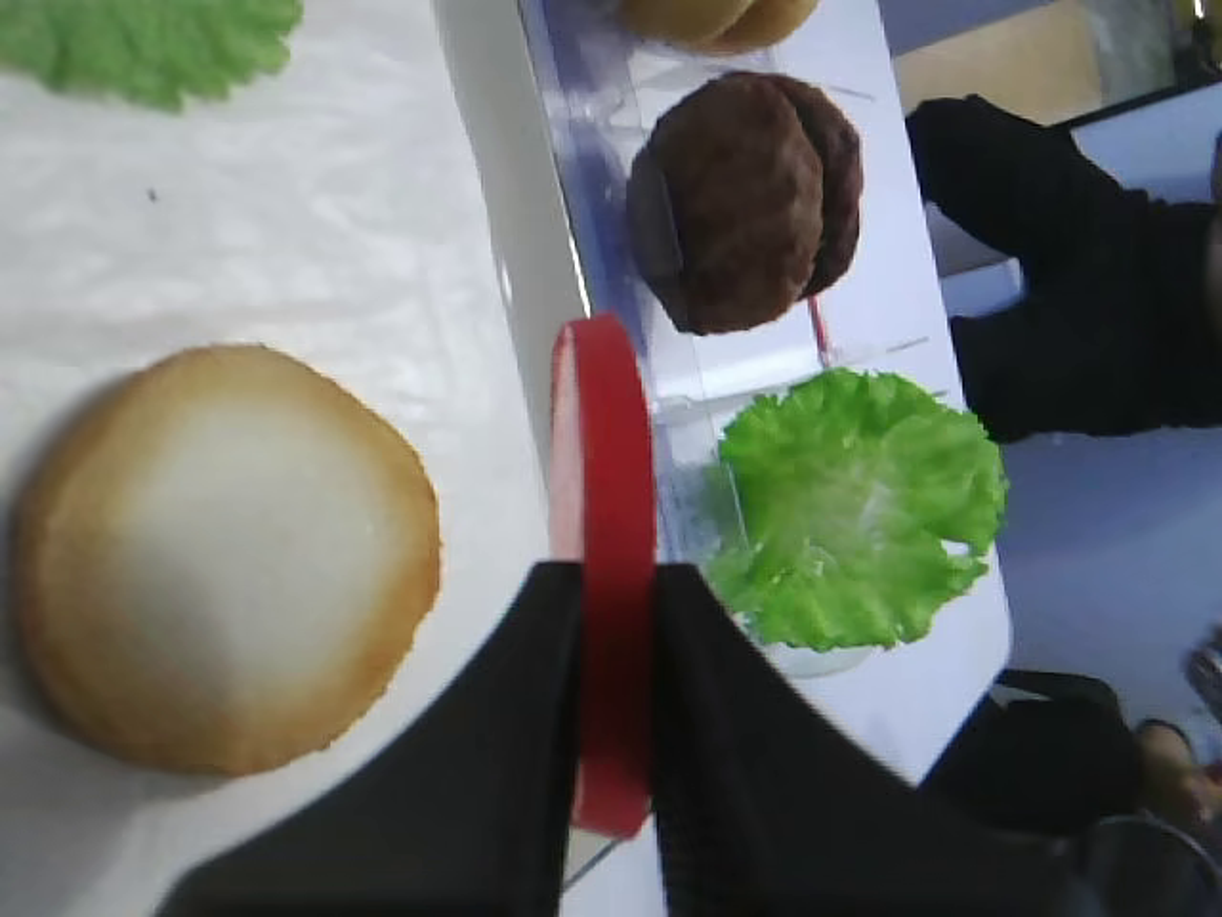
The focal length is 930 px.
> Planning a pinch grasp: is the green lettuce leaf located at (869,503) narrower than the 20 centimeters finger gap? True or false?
true
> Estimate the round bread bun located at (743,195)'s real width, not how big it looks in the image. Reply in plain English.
About 9.0 centimeters.
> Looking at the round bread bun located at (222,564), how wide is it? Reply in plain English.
Something like 9.1 centimeters.
